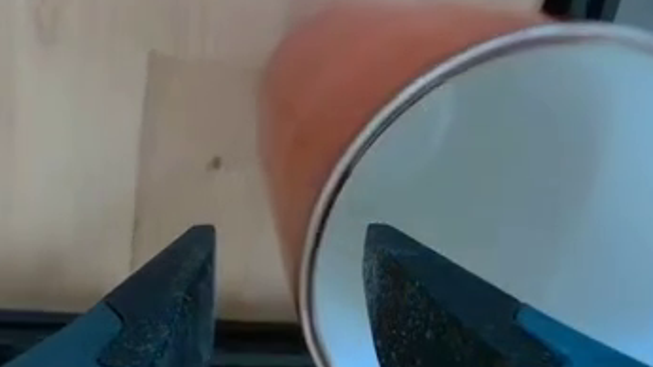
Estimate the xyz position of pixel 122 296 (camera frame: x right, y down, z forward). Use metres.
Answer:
(-0.026, 0.014, 0.075)

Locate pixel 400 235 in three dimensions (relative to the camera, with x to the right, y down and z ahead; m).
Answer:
(0.012, 0.008, 0.105)

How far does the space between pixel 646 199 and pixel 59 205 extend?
0.192 metres

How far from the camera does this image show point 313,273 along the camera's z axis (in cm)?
12.7

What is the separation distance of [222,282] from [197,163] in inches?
2.25

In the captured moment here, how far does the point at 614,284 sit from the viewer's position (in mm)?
164

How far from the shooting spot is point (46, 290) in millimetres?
242

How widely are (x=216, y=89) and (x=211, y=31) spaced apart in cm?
2.2

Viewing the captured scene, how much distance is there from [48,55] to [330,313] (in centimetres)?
14.2

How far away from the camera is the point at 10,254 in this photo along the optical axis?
9.07 inches

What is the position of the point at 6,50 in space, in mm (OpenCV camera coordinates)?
(-112, -47, 198)

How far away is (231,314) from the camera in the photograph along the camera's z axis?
10.69 inches

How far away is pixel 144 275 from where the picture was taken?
8.1 centimetres

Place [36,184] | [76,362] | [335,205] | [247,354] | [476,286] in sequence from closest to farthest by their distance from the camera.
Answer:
[76,362] → [476,286] → [335,205] → [36,184] → [247,354]

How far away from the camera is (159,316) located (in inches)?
2.72

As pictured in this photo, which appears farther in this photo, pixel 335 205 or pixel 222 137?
pixel 222 137

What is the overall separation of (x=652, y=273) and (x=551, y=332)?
10.2 cm

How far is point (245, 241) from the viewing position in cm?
25.7

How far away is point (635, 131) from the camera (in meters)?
0.151

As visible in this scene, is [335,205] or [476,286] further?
[335,205]

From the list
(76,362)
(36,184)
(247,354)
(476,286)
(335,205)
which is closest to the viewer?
(76,362)

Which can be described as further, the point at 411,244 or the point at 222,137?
the point at 222,137
